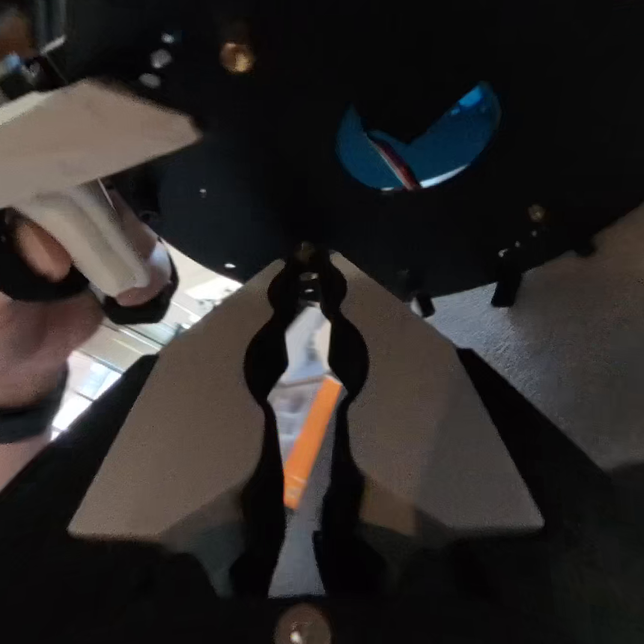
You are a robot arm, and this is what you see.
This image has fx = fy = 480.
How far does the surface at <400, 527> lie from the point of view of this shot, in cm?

6.9 cm

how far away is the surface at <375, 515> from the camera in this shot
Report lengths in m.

0.070 m

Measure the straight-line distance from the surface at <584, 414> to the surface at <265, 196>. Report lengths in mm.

102 mm

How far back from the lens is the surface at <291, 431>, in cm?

117.0 cm

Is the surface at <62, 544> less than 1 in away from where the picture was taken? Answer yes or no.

no

